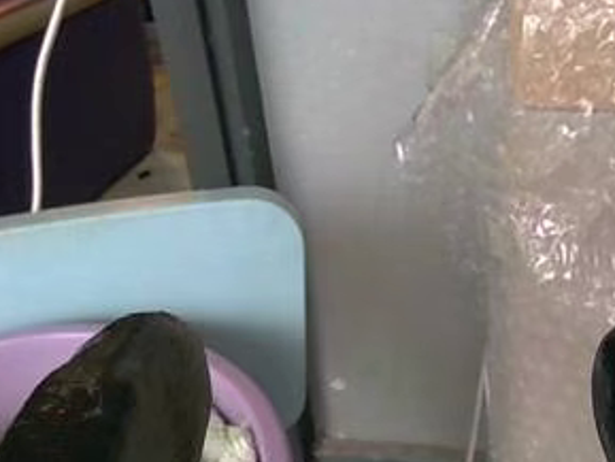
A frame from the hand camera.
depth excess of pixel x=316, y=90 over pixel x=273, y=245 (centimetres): 33.5
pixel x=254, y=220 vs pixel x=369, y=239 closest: pixel x=254, y=220
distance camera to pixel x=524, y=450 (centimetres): 35.6
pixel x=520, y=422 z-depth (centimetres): 35.4
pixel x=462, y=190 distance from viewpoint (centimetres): 34.1
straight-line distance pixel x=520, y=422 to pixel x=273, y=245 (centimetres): 26.5
